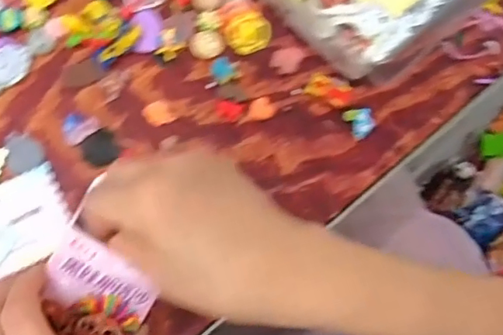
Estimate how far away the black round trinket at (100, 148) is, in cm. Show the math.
Opposite edges: (83, 159), (116, 139)
True size ≈ 2.8 cm
Size in the image = √((116 - 83)² + (159 - 139)²) = 39 px
Focal length ≈ 540 px
Depth = focal length · true size / size in the image = 540 · 2.8 / 39 = 38.8 cm
